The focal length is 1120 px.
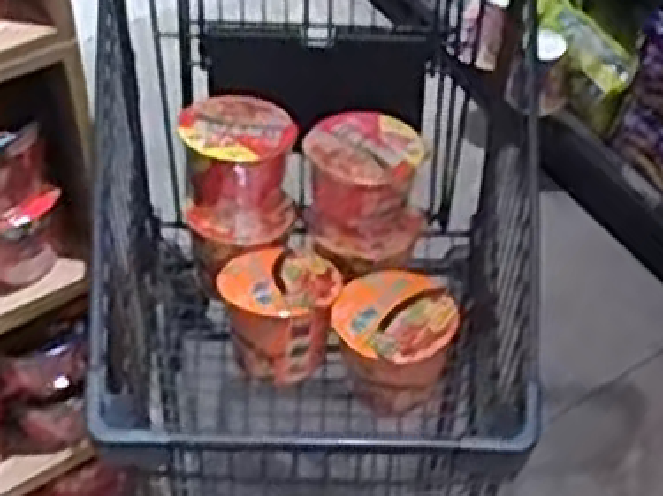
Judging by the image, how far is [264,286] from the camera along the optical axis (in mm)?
1197

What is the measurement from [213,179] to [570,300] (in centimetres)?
68.8

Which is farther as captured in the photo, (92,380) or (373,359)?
(373,359)

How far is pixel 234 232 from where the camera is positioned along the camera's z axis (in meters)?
1.257

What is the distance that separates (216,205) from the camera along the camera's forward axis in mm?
1245

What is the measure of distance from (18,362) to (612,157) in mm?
1055

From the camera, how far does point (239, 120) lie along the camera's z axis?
1.241 m

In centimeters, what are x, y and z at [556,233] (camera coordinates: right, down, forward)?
(40.3, -2.5, 200.2)

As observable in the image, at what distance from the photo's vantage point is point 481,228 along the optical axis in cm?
136.7

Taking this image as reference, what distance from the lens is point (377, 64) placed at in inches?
50.37

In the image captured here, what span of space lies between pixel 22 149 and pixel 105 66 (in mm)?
343

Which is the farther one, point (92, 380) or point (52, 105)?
point (52, 105)

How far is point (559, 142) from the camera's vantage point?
6.307ft

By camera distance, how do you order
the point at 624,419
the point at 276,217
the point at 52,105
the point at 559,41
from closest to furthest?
the point at 52,105 → the point at 276,217 → the point at 624,419 → the point at 559,41

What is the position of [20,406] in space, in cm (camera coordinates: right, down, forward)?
(-34.8, 17.8, 125.6)

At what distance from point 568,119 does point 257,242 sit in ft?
2.679

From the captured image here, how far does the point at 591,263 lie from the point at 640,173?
0.565 ft

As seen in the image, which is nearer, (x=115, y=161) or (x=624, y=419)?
(x=115, y=161)

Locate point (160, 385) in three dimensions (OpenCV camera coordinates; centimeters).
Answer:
(-19.7, 15.9, 128.8)

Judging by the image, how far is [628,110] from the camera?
179.3cm

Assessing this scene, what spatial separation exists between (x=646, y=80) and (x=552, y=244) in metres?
0.416

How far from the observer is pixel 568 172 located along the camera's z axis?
6.304 ft

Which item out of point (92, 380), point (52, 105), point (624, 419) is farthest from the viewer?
point (624, 419)
